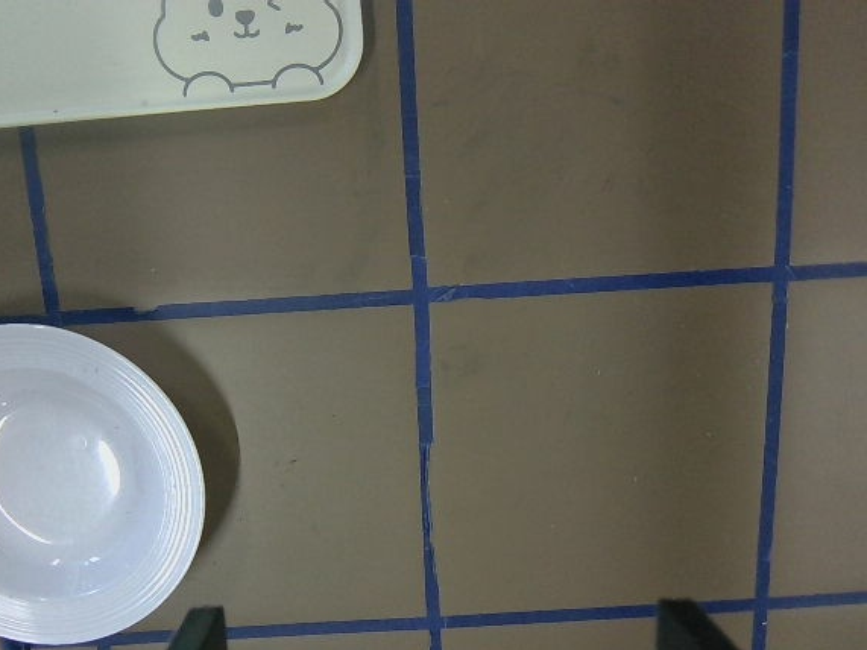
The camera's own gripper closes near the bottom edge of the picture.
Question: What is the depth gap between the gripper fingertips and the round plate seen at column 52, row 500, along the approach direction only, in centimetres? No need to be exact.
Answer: 32

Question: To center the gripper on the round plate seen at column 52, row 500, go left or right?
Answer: left

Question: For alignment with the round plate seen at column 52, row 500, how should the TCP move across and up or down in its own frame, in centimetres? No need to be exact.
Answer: 24 to the left, then 7 down

